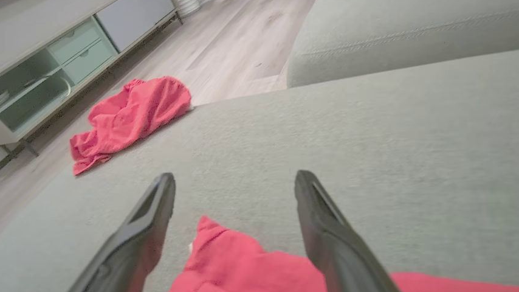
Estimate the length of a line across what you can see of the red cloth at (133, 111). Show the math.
Real size ~ 20.7 cm
Opposite edges: (70, 150), (181, 82)
Size in pixels = sqrt((181 - 70)**2 + (150 - 82)**2) = 130 px
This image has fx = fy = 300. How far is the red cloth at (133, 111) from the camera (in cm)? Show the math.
Distance from the camera = focal length * real size / size in pixels = 300 * 20.7 / 130 = 47.8 cm
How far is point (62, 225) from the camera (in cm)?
36.6
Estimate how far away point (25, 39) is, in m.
2.123
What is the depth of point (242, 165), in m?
0.293
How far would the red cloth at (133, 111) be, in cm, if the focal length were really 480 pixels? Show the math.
Distance from the camera = focal length * real size / size in pixels = 480 * 20.7 / 130 = 76.4 cm
